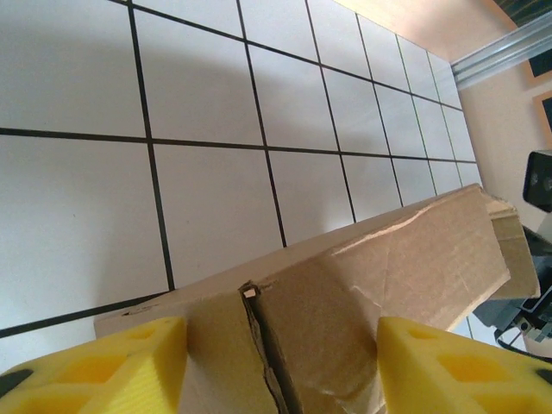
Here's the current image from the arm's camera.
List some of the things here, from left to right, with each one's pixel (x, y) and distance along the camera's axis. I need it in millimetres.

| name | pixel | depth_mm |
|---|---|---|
| brown cardboard box | [292, 329] | 78 |
| black metal device | [532, 316] | 233 |
| silver metal pipe | [533, 39] | 559 |

